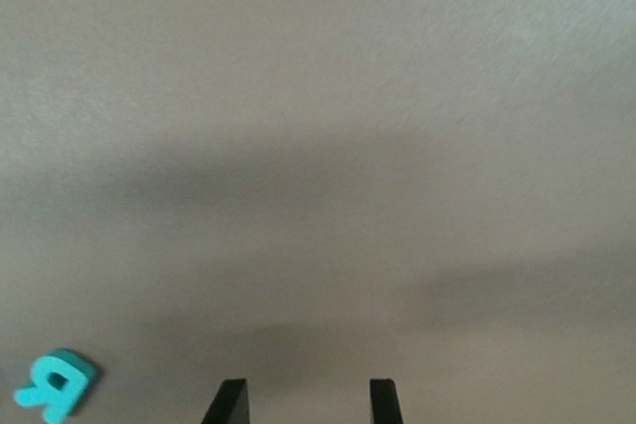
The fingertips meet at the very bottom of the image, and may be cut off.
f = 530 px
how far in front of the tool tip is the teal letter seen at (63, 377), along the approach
I'd say 0.088 metres.
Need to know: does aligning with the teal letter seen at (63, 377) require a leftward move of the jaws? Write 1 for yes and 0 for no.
1
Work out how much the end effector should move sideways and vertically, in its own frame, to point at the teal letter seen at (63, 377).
Shift 0.124 metres left and 0.030 metres down.
